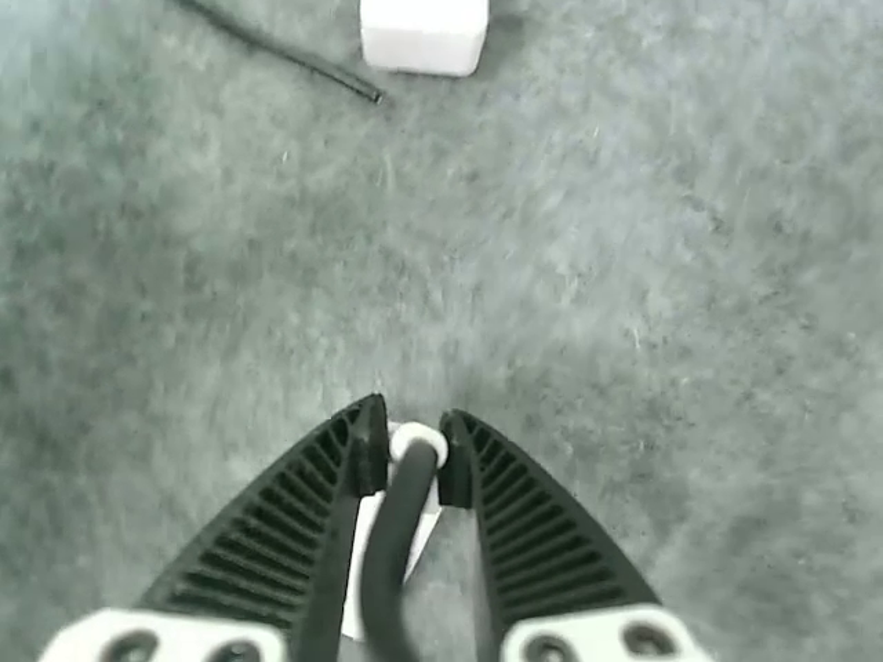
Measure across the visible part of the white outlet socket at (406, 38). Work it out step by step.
Real size ≈ 2.9 cm
Endpoints: (362, 38), (484, 38)
Size in the image = 484 - 362 = 122 px
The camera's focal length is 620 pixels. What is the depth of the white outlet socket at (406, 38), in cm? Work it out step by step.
Distance from the camera = focal length * real size / size in the image = 620 * 2.9 / 122 = 14.7 cm
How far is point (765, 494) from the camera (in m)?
0.161
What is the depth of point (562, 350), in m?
0.157
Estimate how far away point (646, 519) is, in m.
0.161
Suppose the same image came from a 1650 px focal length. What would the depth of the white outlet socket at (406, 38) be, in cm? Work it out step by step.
Distance from the camera = focal length * real size / size in the image = 1650 * 2.9 / 122 = 39.2 cm
